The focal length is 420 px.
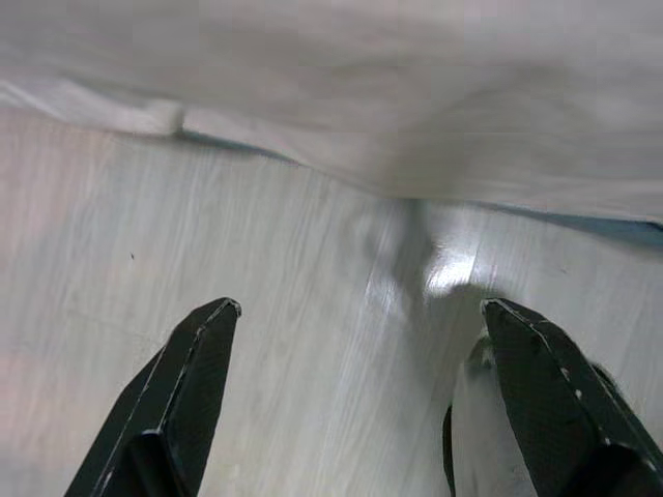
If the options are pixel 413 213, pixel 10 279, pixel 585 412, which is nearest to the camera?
pixel 585 412

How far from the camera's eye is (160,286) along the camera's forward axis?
58.5 centimetres

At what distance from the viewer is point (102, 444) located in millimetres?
64

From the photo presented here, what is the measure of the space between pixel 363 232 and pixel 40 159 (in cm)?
51.6

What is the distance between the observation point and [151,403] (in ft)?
0.229

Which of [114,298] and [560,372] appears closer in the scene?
[560,372]

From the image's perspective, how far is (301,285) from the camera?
0.548 metres

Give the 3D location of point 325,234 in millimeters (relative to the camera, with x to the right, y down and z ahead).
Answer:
(-12, -16, 539)

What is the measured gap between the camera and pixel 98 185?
614 mm

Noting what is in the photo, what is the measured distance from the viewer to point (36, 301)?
632mm

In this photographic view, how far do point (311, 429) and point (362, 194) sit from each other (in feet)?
1.022

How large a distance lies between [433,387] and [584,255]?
0.778 feet

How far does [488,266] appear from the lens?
1.646 ft

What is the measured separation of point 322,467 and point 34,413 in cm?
44.3

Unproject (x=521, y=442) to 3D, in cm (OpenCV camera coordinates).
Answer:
(4.0, 4.2, 8.9)

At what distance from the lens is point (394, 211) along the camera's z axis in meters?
0.522

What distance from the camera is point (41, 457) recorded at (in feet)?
2.037

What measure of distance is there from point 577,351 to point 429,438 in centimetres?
49.4

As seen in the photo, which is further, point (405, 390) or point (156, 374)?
point (405, 390)

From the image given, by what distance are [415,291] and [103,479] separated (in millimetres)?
478

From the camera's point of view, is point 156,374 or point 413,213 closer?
point 156,374

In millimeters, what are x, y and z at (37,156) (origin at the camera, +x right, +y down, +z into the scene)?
(-461, -140, 645)

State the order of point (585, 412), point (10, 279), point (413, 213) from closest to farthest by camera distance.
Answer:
point (585, 412), point (413, 213), point (10, 279)
